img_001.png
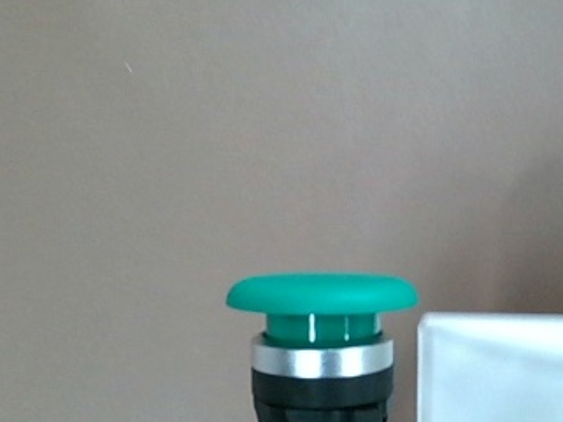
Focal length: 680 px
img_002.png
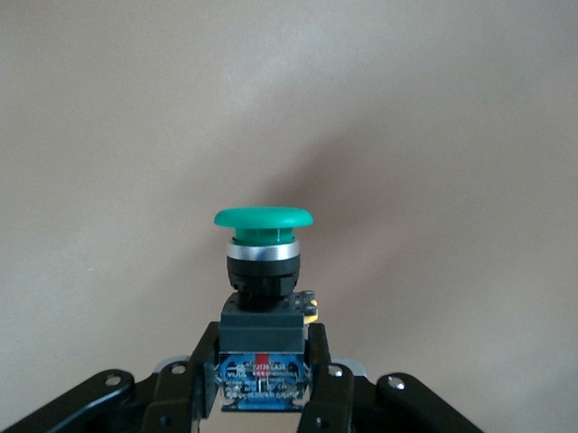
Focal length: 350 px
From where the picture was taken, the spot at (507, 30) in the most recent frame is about 281 mm away.
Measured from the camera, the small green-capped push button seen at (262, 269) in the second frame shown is 133 mm away.
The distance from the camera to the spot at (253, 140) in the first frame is 390 mm.
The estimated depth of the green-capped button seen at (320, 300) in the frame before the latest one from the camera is 134 mm.
